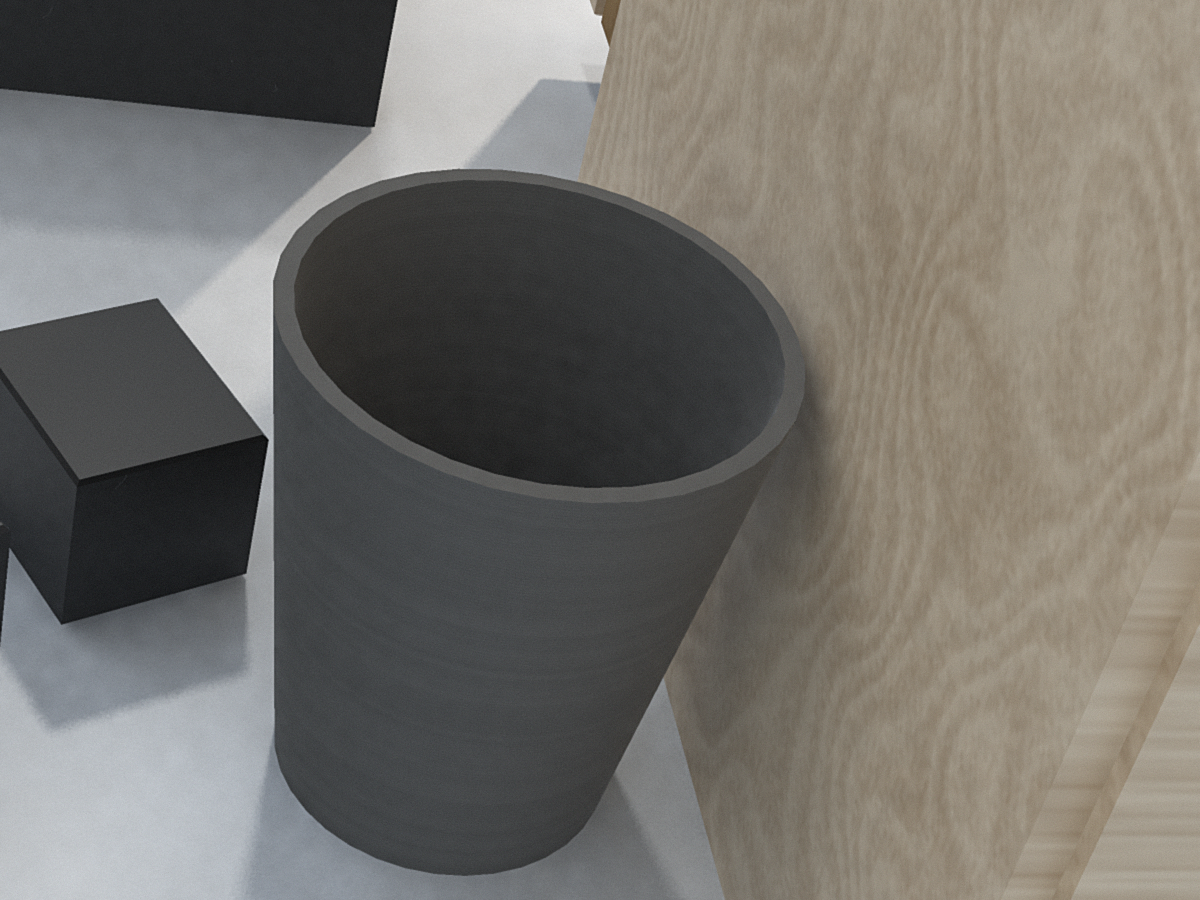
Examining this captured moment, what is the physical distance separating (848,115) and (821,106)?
0.039 ft

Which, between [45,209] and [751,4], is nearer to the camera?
[751,4]

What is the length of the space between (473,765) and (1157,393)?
14.2 centimetres

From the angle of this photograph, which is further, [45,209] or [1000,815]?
[45,209]

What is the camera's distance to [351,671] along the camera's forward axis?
1.299ft

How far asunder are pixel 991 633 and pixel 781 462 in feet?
0.271

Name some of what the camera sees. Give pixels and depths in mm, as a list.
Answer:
- block [122,461]: 433 mm

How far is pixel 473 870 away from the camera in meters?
0.422

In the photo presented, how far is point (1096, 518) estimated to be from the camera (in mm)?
309

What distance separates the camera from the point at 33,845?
0.410 m

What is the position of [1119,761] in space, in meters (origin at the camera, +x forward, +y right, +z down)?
(0.315, 0.060, 0.036)

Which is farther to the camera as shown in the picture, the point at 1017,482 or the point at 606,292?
the point at 606,292

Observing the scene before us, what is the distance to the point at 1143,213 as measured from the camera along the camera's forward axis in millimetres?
301

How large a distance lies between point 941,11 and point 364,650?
121 mm

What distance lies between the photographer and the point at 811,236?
15.91 inches

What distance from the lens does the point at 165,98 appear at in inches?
22.37

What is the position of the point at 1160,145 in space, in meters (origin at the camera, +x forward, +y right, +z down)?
(0.297, 0.061, -0.033)

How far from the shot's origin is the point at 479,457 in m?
0.442
